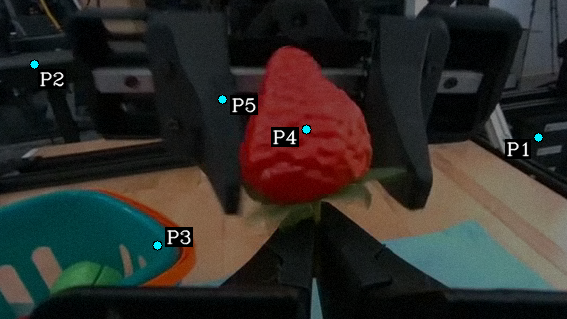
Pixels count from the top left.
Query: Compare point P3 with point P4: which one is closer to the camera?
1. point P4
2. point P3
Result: 1
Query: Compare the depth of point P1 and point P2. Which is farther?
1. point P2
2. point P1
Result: 1
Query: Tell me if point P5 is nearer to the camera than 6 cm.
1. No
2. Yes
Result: 1
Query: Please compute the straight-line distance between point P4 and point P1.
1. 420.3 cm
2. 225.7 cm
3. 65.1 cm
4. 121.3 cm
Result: 3
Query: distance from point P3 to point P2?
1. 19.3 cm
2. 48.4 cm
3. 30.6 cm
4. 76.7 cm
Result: 4
